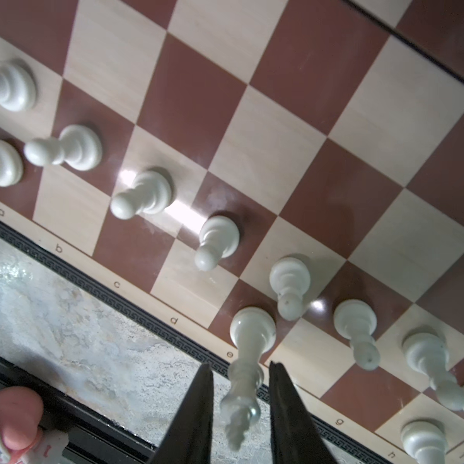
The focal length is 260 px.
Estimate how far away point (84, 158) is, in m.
0.098
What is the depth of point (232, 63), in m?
0.085
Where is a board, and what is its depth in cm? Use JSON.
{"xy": [308, 131], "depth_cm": 8.8}
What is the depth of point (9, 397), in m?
0.159
